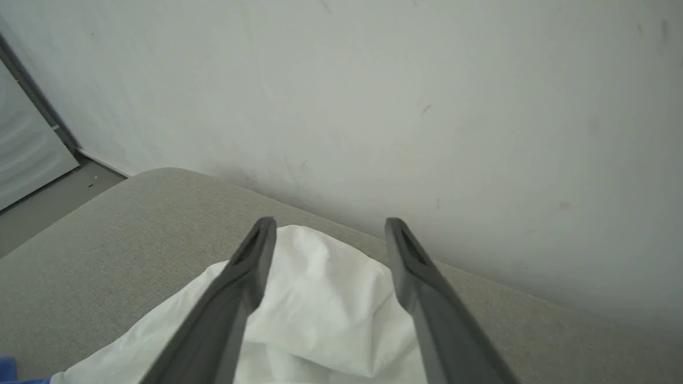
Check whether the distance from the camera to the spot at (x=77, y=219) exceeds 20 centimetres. Yes.
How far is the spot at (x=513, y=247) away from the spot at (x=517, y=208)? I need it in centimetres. About 6.3 centimetres.
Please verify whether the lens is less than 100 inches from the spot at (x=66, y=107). Yes.
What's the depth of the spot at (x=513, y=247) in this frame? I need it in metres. About 0.354 metres.
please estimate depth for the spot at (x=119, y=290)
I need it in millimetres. About 295 millimetres.
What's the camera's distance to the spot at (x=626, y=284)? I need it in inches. About 11.9 inches.
